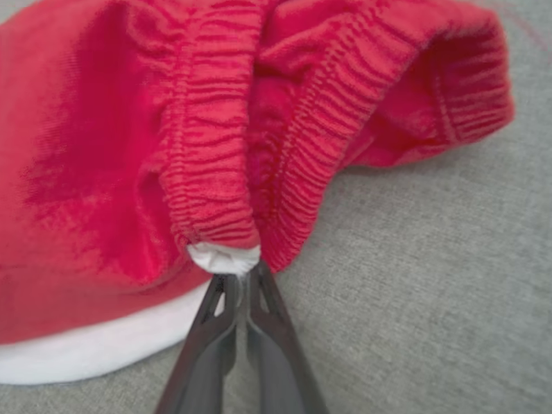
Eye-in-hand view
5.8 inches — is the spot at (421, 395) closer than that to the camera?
yes
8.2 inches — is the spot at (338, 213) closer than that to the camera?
yes
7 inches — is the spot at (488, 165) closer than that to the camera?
yes
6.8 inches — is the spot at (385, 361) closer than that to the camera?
yes
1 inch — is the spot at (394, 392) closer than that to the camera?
no
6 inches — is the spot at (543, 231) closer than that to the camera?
yes
